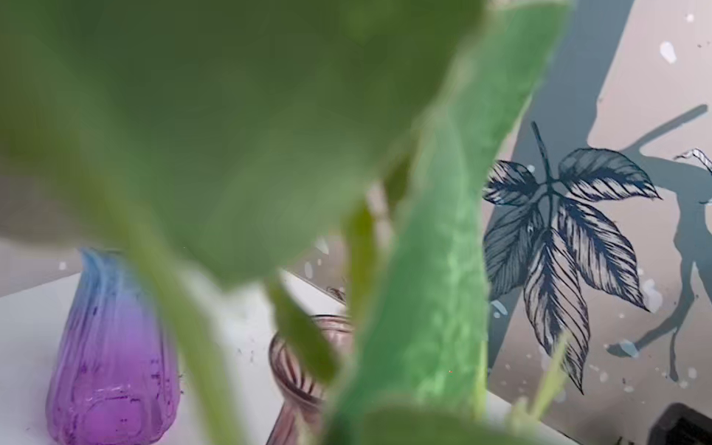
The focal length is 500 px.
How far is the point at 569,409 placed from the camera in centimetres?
70.8

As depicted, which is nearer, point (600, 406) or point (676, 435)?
point (676, 435)

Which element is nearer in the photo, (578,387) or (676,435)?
(676,435)

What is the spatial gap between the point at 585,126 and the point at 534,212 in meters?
0.128

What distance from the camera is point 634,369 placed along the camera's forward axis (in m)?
0.637

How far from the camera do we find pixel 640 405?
644 millimetres

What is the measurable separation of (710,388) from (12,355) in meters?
0.834

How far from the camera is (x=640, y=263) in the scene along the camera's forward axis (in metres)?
0.603

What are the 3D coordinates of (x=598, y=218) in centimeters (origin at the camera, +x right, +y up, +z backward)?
(32.5, 0.5, -62.1)

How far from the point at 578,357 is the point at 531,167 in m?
0.274

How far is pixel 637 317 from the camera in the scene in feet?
2.036

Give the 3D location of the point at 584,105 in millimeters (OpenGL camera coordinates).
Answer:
(293, 141, -600)

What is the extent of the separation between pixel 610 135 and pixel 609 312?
0.230m

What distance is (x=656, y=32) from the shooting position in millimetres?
539

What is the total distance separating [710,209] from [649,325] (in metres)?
0.167

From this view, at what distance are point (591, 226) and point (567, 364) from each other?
0.678ft

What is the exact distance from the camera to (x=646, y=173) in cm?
57.5

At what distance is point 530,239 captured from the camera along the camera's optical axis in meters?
0.680

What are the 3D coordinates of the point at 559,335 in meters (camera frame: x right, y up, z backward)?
(0.303, -0.157, -0.689)

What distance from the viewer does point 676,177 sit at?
0.557m
